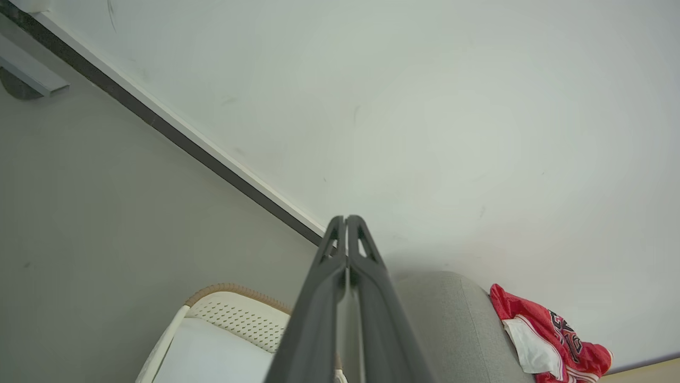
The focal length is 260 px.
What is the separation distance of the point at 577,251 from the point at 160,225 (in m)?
1.100

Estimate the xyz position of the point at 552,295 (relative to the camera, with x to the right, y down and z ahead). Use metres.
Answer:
(0.749, 0.326, 0.886)

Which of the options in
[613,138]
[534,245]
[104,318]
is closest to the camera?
[104,318]

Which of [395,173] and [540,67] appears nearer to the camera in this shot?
[540,67]

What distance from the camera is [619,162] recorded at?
57.0cm

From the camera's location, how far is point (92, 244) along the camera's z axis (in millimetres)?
413

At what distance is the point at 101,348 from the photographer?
35.8cm

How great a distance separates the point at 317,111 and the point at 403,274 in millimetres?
606

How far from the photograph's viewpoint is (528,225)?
2.324ft

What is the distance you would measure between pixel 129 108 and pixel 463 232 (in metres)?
0.908

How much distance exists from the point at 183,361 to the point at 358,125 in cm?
52.3

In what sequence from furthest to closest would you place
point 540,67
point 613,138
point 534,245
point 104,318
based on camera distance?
1. point 534,245
2. point 613,138
3. point 540,67
4. point 104,318

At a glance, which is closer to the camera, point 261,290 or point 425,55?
point 425,55

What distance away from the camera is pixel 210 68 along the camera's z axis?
1.720ft

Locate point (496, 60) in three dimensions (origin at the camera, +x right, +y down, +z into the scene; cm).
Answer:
(29.3, -26.6, 47.4)

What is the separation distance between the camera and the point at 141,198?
1.677 ft

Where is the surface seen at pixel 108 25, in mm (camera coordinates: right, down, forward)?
(-462, -353, 485)

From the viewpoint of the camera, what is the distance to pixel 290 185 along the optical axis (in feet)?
2.278

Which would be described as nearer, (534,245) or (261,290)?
(261,290)

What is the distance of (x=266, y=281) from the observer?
24.52 inches

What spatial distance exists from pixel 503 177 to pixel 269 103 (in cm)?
57.5

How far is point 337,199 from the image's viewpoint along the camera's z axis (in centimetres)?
70.9

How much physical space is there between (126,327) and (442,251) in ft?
2.523
